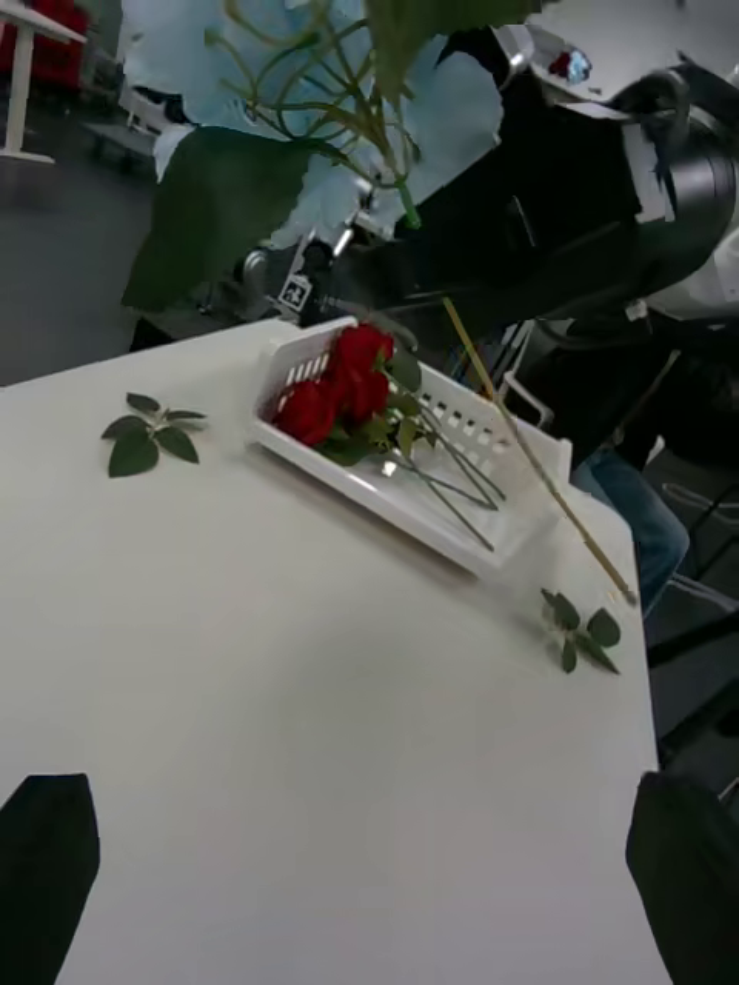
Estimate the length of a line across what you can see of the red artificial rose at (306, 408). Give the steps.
Actual size: about 6.2 cm
Endpoints: (287, 398), (333, 424)
Apparent size = sqrt((333 - 287)^2 + (424 - 398)^2) = 53 px
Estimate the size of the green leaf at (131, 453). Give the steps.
Actual size: about 4.7 cm
Endpoints: (111, 456), (157, 450)
Apparent size = sqrt((157 - 111)^2 + (456 - 450)^2) = 46 px
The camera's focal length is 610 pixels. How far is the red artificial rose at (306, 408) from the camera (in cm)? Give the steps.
Depth = focal length * actual size / apparent size = 610 * 6.2 / 53 = 71.4 cm
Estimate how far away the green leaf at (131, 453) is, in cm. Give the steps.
Depth = focal length * actual size / apparent size = 610 * 4.7 / 46 = 62.3 cm
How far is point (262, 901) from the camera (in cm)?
32.5
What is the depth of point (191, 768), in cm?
36.8
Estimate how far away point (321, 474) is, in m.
0.663
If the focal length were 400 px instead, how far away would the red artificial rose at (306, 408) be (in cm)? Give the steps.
Depth = focal length * actual size / apparent size = 400 * 6.2 / 53 = 46.8 cm
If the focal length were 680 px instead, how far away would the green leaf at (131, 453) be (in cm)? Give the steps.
Depth = focal length * actual size / apparent size = 680 * 4.7 / 46 = 69.5 cm
